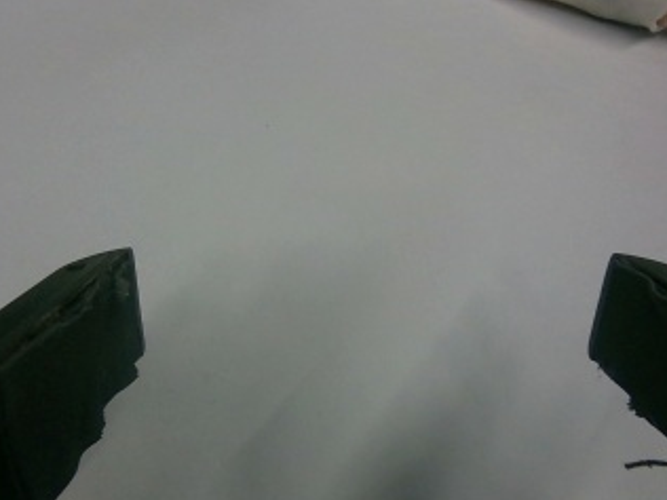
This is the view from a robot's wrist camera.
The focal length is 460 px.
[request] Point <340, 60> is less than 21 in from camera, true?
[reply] yes
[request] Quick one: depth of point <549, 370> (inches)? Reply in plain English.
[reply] Roughly 6 in.
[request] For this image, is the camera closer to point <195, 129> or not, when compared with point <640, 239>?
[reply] no
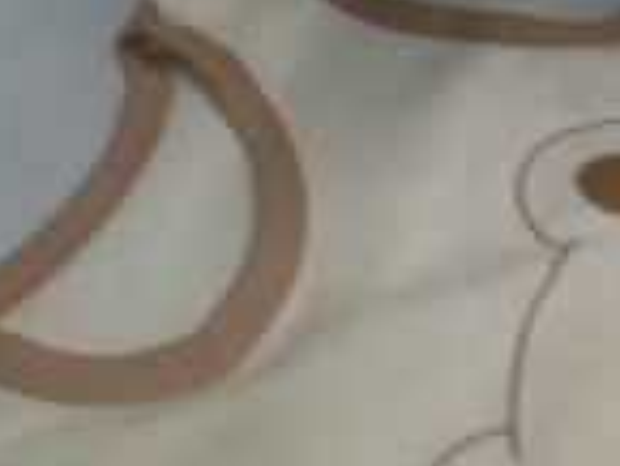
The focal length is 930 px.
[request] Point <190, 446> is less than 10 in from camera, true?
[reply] yes
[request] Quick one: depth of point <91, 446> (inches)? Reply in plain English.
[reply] Roughly 8 in.
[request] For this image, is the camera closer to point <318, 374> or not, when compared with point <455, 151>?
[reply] yes
